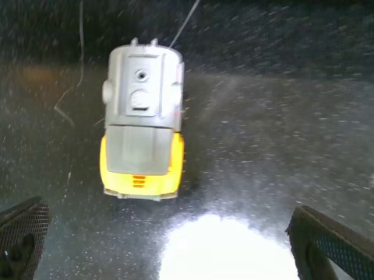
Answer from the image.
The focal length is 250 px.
Query: Tell me if the point at (224, 63) is nearer to the camera than 400 mm.
[a] No
[b] Yes
Result: b
Query: How far apart are the point at (69, 16) and the truck located at (141, 123) in real space, point to point?
[a] 318 mm
[b] 155 mm
Result: b
Query: Estimate the distance that separates the point at (152, 107) and the point at (15, 251).
[a] 96 mm
[b] 54 mm
Result: a
Query: distance from camera to the point at (44, 84)?
[a] 211 mm
[b] 425 mm
Result: a
Query: Along the viewing direction, how far away is the truck located at (141, 123)?
[a] 145 mm
[b] 267 mm
Result: a
Query: Based on this photo, what's the distance between the point at (264, 181) and the point at (28, 161)?
[a] 203 mm
[b] 337 mm
Result: a
Query: For the point at (152, 107) and the point at (69, 16), whose distance to the camera is larger?
[a] the point at (69, 16)
[b] the point at (152, 107)
Result: a
